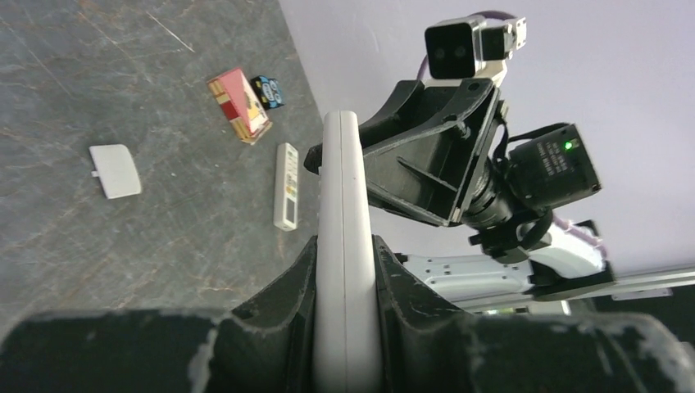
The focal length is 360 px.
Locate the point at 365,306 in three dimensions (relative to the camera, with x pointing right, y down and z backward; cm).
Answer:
(0.3, 2.7, -8.8)

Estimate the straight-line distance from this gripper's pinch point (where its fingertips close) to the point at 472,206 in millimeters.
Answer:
162

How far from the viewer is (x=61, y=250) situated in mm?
273

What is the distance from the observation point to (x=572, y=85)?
0.68 metres

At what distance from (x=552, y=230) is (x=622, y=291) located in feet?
1.81

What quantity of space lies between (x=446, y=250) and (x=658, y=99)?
50.5 centimetres

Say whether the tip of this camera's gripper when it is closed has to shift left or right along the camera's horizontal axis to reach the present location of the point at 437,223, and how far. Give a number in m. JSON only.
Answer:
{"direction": "right", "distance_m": 0.055}

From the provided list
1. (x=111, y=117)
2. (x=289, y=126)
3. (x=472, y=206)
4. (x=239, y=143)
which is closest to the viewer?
(x=472, y=206)

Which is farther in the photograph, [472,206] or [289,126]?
[289,126]

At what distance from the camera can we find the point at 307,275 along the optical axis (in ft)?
0.33

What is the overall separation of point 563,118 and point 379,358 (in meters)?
0.77

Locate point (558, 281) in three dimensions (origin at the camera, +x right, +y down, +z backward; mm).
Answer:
(299, 122, -513)

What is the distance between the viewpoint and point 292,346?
7.0 cm

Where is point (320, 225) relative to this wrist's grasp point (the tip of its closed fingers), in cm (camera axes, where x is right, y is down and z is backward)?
(-0.8, -1.0, 3.6)

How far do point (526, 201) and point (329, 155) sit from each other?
211 mm

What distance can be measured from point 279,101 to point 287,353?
0.59m

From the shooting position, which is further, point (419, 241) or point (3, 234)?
point (419, 241)

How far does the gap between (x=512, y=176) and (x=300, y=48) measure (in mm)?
654

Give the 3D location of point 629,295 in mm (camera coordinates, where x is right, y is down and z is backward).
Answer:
(682, 244, -867)

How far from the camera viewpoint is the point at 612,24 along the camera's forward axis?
628 mm

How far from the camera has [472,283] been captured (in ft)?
1.76

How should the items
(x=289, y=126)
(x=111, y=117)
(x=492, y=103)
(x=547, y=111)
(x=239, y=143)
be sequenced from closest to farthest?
1. (x=492, y=103)
2. (x=111, y=117)
3. (x=239, y=143)
4. (x=289, y=126)
5. (x=547, y=111)

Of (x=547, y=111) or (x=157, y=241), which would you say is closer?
(x=157, y=241)

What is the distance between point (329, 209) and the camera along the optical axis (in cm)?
11.6

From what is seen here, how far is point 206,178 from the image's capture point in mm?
431

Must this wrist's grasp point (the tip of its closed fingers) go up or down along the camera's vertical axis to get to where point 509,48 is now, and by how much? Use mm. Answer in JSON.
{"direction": "up", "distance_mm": 128}

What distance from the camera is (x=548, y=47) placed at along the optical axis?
0.67 m
